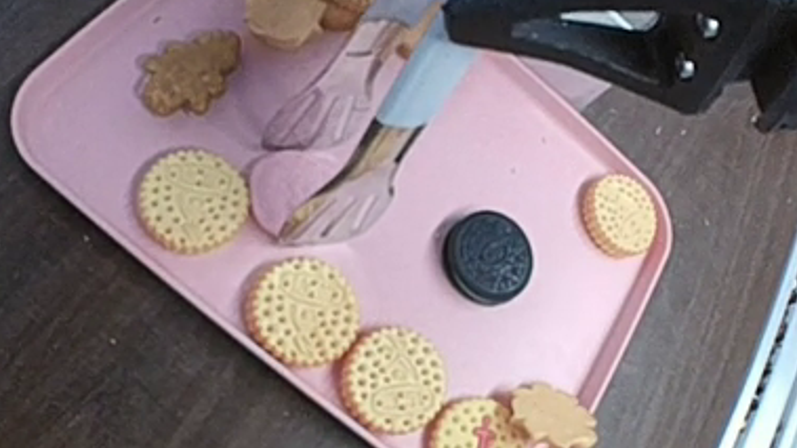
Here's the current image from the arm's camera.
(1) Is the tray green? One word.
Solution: Pink
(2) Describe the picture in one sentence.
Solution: Metal tongs reach over a pink tray holding round yellow cookies, a black sandwich cookie and some brown leaf-shaped ones on a dark wooden surface.
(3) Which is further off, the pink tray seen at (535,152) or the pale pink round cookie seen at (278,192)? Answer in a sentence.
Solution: Of the two, the pink tray seen at (535,152) and the pale pink round cookie seen at (278,192), the farther is the pink tray.
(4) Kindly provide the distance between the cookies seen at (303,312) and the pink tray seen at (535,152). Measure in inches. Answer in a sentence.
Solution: The distance from the cookies seen at (303,312) to the pink tray seen at (535,152) is 6.5 inches.
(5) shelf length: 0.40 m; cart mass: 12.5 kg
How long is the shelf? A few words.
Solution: 0.40 m
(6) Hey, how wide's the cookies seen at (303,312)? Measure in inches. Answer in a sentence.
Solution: The real-world width of the cookies seen at (303,312) is close to 1.9 inches.
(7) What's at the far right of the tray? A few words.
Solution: A round yellow cookie
